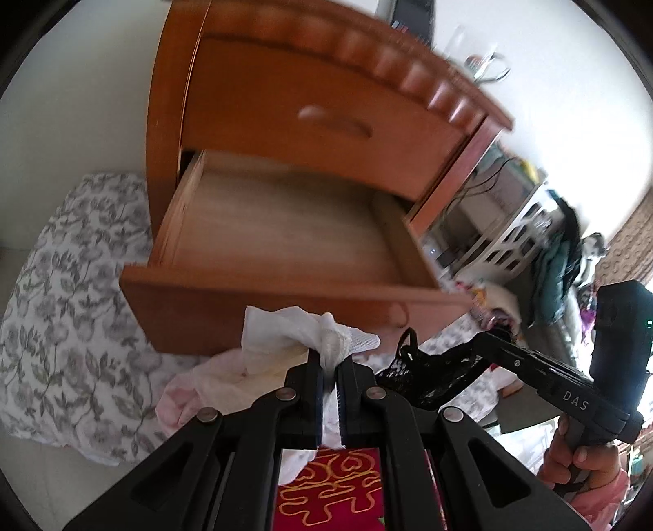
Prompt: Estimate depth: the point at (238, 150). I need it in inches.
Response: 11 in

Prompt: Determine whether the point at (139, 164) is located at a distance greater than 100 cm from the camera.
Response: No

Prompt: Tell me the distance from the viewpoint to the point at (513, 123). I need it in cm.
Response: 24 cm

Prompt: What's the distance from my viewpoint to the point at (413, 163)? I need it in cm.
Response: 33 cm

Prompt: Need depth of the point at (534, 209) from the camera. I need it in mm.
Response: 582 mm

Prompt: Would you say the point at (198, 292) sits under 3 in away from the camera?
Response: No

